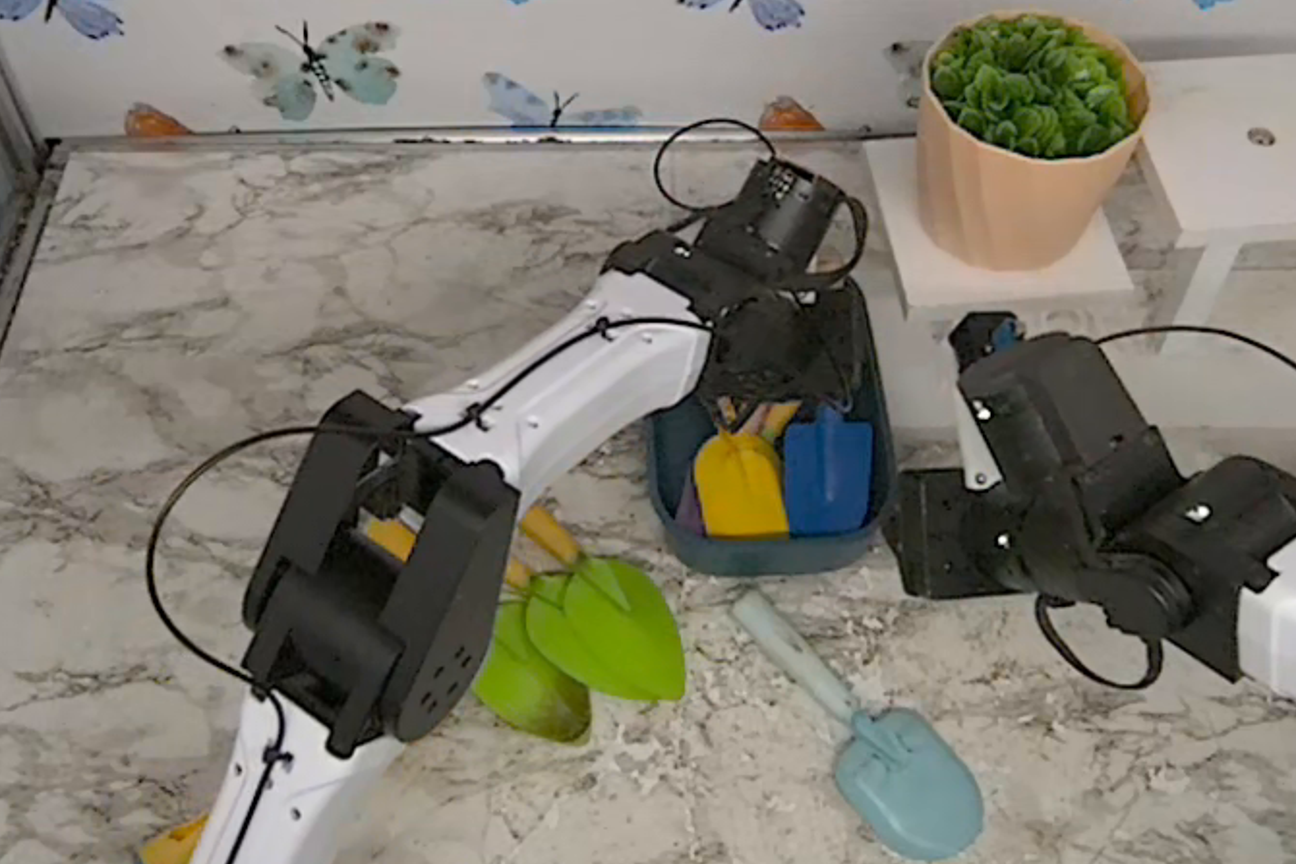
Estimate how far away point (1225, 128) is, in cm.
92.2
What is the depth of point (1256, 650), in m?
0.570
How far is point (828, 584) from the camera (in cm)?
98.0
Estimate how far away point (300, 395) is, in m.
1.077
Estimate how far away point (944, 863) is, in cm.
86.2
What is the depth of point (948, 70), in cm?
88.2
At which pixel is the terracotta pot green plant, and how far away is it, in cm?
(1031, 120), 85.2 cm
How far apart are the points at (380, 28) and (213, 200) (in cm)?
19.7
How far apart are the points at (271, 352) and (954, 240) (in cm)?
51.6
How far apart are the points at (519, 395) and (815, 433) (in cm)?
38.9
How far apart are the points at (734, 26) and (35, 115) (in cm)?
59.4
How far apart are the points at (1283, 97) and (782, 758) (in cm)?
53.1
